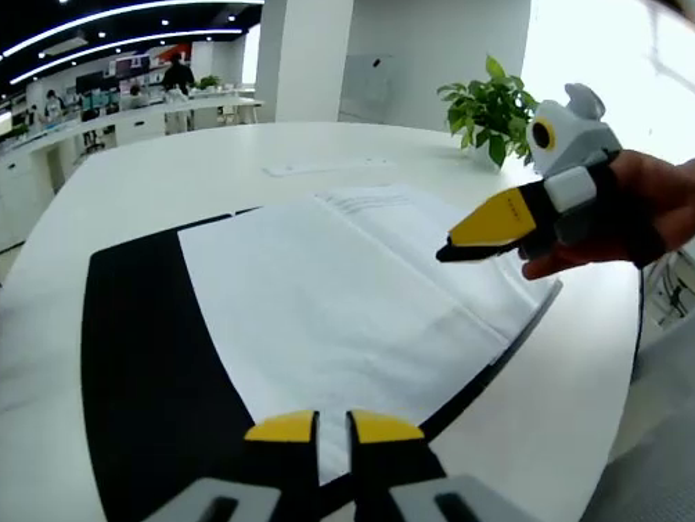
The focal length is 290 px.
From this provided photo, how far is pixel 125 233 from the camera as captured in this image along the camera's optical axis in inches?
10.92

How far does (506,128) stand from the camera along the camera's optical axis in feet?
2.40

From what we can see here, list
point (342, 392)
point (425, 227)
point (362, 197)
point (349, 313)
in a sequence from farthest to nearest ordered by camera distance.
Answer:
point (362, 197)
point (425, 227)
point (349, 313)
point (342, 392)

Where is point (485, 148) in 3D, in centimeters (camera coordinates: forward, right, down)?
(80.1, 43.6, -35.8)

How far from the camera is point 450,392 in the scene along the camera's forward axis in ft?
0.56

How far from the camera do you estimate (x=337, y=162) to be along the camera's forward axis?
22.70 inches

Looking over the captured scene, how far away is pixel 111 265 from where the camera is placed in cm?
22.8

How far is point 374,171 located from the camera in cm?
56.0

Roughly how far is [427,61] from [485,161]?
2.40 m

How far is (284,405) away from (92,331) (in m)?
0.17

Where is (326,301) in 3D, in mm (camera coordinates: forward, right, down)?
(228, -17, 32)

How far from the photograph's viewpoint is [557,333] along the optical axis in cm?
23.3

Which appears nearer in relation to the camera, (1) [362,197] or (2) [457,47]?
(1) [362,197]

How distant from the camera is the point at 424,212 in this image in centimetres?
39.4

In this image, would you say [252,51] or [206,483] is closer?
[206,483]

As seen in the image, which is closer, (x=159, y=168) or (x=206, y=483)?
(x=206, y=483)

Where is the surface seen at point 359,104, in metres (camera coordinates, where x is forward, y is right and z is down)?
(3.254, 0.164, -1.948)

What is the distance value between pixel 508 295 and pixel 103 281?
1.306ft

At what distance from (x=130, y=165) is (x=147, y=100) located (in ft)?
11.96

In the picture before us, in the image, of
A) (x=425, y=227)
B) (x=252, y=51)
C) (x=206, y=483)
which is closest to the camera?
(x=206, y=483)

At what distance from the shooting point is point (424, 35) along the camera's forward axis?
230.8 cm

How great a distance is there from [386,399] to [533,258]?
135mm

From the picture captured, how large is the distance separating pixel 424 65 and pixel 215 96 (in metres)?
3.38
